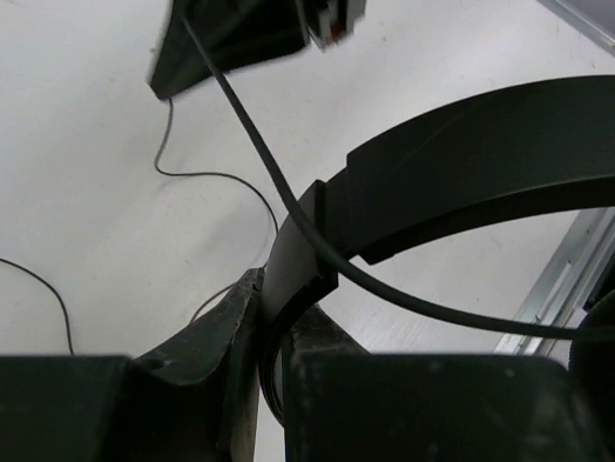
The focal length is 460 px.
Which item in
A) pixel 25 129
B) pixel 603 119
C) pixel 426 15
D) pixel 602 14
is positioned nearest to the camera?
pixel 603 119

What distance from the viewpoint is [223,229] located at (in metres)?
0.461

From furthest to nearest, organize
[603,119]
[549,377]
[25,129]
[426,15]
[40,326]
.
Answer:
[426,15] → [25,129] → [40,326] → [603,119] → [549,377]

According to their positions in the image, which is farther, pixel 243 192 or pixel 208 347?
pixel 243 192

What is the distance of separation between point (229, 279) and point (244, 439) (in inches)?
14.50

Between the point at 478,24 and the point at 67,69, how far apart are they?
1.598 feet

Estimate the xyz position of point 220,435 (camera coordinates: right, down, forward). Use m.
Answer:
(-0.012, 0.028, 0.063)

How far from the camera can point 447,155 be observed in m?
0.073

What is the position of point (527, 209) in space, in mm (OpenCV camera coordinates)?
(31, -3, 66)

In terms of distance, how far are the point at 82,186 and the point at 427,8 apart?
0.455 meters

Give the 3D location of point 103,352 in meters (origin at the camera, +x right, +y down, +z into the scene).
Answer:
(-0.187, 0.111, 0.415)

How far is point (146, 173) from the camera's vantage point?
1.521 ft

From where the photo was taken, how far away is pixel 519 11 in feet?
1.946

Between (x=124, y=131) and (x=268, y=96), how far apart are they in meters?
0.157

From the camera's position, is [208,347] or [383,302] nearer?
[208,347]

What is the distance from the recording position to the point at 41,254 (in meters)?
0.428

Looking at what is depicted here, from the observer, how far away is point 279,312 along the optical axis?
0.312ft

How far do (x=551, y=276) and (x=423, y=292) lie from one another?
0.147m

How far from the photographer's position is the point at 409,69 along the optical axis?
1.785 ft

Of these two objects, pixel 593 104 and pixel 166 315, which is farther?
pixel 166 315

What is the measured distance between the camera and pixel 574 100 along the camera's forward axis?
0.071m

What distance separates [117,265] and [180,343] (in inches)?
15.10

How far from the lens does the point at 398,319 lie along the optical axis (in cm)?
46.5
